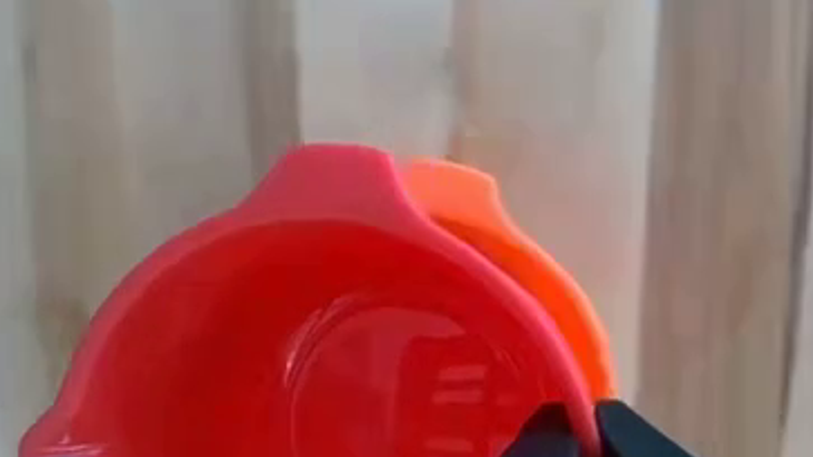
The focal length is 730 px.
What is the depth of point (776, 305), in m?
0.199
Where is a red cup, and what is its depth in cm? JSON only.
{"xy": [319, 364], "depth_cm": 13.4}
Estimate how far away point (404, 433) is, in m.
0.135
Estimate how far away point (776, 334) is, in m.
0.201
